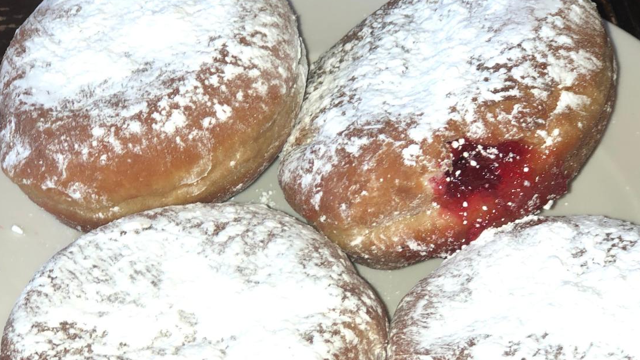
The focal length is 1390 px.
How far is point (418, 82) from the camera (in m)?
0.343
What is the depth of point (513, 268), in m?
0.320
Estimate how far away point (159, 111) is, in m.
0.338
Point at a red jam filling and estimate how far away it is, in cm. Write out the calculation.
Location: (495, 183)
Edges: (435, 192), (561, 173)
Size in pixels = √((561 - 435)² + (192 - 173)²) = 127 px
True size ≈ 3.1 cm
Distance = focal length × true size / size in pixels = 1390 × 3.1 / 127 = 33.9 cm
